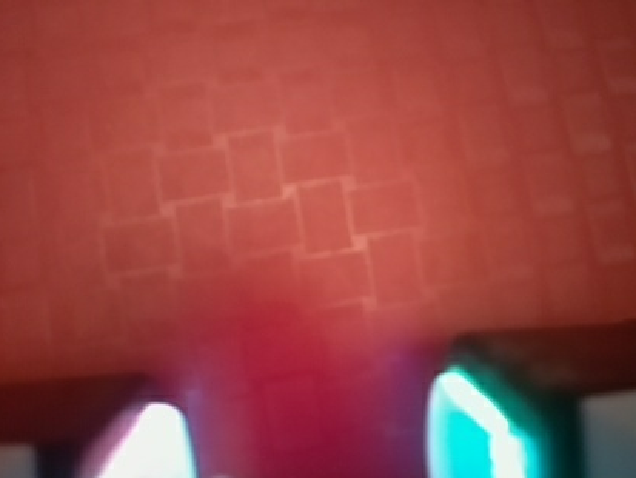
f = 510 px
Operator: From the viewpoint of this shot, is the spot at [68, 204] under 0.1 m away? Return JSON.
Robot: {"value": true}
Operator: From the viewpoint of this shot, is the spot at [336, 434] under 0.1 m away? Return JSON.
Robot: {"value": true}
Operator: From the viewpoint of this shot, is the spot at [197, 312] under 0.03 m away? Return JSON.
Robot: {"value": false}
